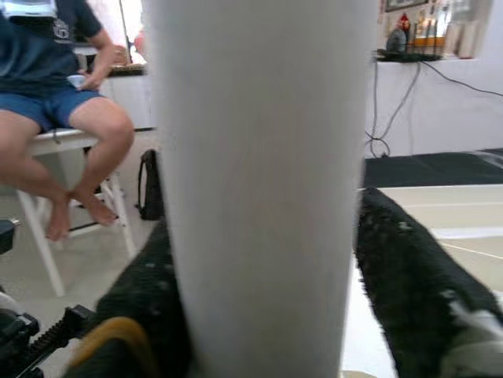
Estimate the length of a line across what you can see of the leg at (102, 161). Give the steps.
Actual size: about 46.3 cm
Endpoints: (100, 97), (104, 225)
Size in pixels = sqrt((104 - 100)^2 + (225 - 97)^2) = 128 px
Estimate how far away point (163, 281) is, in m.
0.06
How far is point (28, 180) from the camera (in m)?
0.97
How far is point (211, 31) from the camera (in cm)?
4.8
